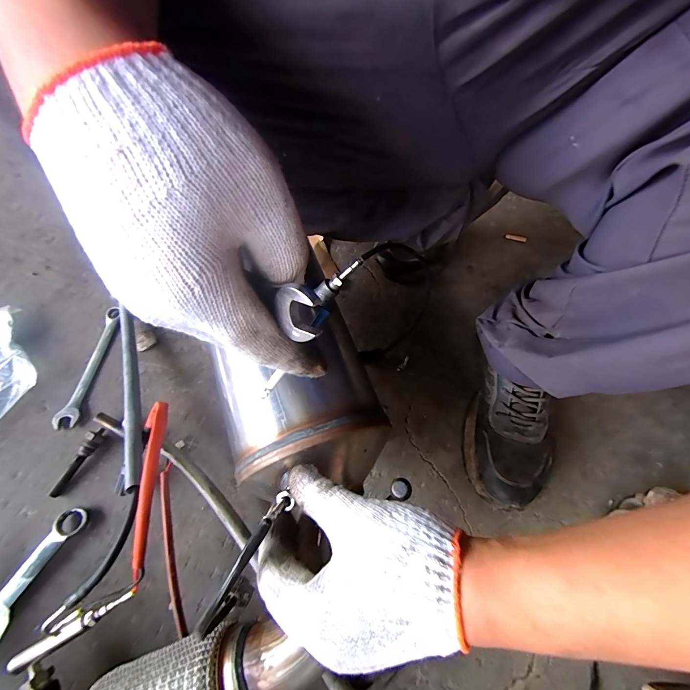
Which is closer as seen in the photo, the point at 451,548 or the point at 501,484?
the point at 451,548

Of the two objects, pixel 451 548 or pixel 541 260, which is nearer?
pixel 451 548

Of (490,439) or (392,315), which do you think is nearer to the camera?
(490,439)

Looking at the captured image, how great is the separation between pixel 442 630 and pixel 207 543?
0.32m

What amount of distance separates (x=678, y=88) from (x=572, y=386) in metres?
0.22

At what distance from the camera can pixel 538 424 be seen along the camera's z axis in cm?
41.2

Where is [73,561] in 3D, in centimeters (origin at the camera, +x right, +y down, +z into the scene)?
(-30.6, 24.4, 39.1)

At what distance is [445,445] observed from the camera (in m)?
0.47

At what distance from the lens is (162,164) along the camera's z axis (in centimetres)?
12.1

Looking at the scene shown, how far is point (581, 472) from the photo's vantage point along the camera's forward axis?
45.4 centimetres

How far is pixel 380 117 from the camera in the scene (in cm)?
26.5

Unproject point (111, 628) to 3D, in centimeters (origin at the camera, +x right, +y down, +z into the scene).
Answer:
(-24.7, 29.9, 36.6)

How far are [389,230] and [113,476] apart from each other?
18.42 inches

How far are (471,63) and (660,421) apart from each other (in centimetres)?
53.9

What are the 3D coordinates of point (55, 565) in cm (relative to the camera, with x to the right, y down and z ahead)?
(-32.3, 24.6, 38.6)

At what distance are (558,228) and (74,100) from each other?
747 mm

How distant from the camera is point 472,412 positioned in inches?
18.21

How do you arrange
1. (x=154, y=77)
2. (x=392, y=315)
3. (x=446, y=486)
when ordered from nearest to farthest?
(x=154, y=77) → (x=446, y=486) → (x=392, y=315)

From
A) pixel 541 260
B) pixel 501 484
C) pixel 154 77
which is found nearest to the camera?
pixel 154 77

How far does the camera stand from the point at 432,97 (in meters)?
0.24

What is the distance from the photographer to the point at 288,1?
7.77 inches

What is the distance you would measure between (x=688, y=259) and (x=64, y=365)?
679mm

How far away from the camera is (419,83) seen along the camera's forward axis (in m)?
0.23
